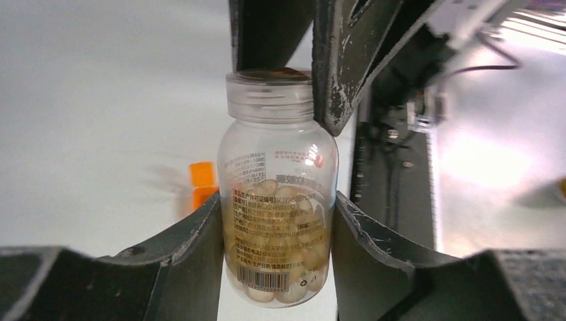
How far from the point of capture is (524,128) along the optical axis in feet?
1.735

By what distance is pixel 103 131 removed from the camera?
40.2 centimetres

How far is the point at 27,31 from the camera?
0.456 m

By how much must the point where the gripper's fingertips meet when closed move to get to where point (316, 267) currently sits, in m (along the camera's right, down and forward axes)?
(0.015, 0.025, -0.030)

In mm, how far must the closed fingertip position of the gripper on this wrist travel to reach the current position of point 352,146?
331

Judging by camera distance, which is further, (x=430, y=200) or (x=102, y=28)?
(x=102, y=28)

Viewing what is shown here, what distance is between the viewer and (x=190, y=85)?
457mm

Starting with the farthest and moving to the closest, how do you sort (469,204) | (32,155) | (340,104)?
(469,204), (32,155), (340,104)

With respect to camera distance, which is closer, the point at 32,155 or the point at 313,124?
the point at 313,124

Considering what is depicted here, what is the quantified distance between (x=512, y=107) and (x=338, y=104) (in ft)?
2.034

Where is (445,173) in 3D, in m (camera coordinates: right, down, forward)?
(0.257, 0.020, 0.458)

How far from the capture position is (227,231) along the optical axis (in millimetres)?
114

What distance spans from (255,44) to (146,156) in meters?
0.335

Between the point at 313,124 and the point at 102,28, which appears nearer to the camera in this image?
the point at 313,124

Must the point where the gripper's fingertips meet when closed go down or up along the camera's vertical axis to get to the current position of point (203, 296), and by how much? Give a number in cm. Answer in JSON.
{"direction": "down", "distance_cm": 2.2}

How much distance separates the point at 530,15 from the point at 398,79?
544mm

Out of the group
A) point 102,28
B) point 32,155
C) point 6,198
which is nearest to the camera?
point 6,198

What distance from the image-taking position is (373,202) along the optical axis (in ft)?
1.364

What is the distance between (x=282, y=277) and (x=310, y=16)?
0.115 metres

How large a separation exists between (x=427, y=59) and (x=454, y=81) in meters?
0.225

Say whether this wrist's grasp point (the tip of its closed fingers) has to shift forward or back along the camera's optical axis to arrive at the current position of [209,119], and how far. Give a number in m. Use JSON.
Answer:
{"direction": "forward", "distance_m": 0.287}

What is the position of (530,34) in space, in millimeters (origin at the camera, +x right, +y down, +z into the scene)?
(570, -294, 662)

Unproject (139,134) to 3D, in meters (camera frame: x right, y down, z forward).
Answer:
(-0.209, -0.038, 0.408)

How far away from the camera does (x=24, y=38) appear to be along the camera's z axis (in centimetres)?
45.0

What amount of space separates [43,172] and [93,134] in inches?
2.95

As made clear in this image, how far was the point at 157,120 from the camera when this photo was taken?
1.385ft

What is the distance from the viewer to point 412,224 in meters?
0.408
